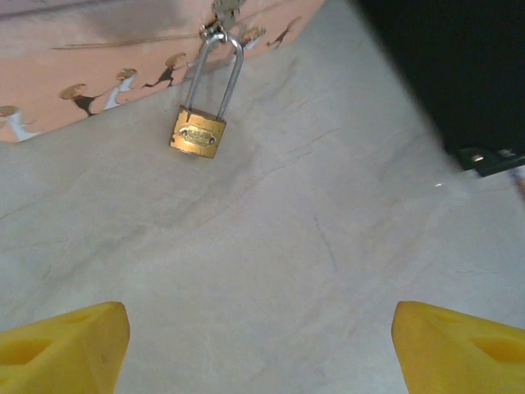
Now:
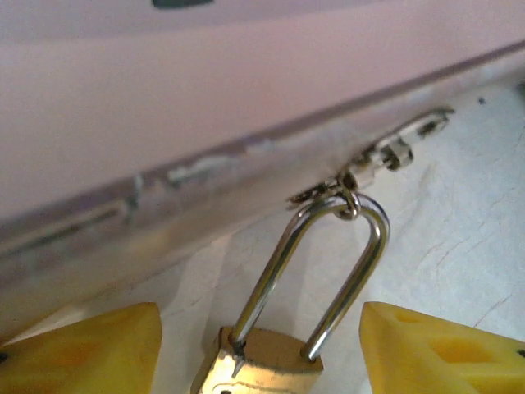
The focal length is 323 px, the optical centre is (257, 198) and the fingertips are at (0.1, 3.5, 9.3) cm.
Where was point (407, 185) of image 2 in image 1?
[281, 67]
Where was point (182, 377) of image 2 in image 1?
[159, 143]
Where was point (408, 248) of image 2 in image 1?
[281, 98]
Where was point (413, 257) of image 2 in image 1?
[283, 102]
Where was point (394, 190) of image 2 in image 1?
[273, 68]
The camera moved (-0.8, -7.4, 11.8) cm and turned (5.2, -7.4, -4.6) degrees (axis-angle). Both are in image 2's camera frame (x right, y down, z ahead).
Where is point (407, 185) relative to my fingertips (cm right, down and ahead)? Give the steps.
Same point in image 1: (281, 67)
Lens distortion: small
Without the rotation = (281, 67) rotated by (-5.2, 7.4, 4.6) degrees = (331, 102)
Parallax in y = 102 - 185 = -83 px
Pixels from centre = 102 - 198 = -96 px
Depth = (focal length · move down - pixels from centre · move ahead) / parallax = (323 · (-7.4) - (-96) · 11.8) / (-83) = (-2390.2 - (-1132.8)) / (-83) = -1257.4 / (-83) = 15.1 cm
Right of the camera = (x - centre x) · depth / focal length = (407 - 257) · 15.1 / 323 = 7.0 cm
Down from the camera = (y - centre y) · depth / focal length = (185 - 198) · 15.1 / 323 = -0.6 cm
Offset = (right, down, depth) - fingertips = (7.0, -0.6, 15.1) - (0.1, 3.5, 9.3) = (6.9, -4.1, 5.8) cm
Would the fingertips close on that exact spot? no
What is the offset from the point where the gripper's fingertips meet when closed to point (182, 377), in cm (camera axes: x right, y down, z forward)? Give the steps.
Same point in image 1: (159, 143)
Lens distortion: small
Without the rotation = (159, 143) rotated by (-5.2, 7.4, 4.6) degrees = (207, 168)
Parallax in y = 168 - 377 = -209 px
Pixels from centre = 168 - 198 = -30 px
Depth = (focal length · move down - pixels from centre · move ahead) / parallax = (323 · (-7.4) - (-30) · 11.8) / (-209) = (-2390.2 - (-354)) / (-209) = -2036.2 / (-209) = 9.7 cm
Right of the camera = (x - centre x) · depth / focal length = (182 - 257) · 9.7 / 323 = -2.3 cm
Down from the camera = (y - centre y) · depth / focal length = (377 - 198) · 9.7 / 323 = 5.4 cm
Offset = (right, down, depth) - fingertips = (-2.3, 5.4, 9.7) - (0.1, 3.5, 9.3) = (-2.4, 1.9, 0.4) cm
Would the fingertips close on that exact spot? no
